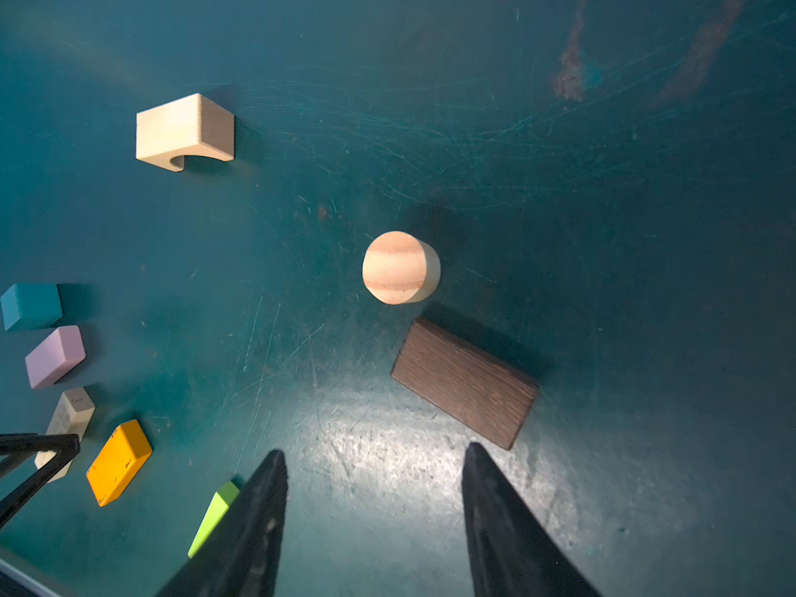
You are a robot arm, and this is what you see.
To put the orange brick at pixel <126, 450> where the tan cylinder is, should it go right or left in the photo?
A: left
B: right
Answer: B
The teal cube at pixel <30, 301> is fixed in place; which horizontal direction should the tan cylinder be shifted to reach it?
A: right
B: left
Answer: B
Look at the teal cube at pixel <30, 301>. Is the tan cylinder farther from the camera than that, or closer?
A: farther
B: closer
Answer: B
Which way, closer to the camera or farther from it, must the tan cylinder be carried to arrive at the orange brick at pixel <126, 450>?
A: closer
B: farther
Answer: B
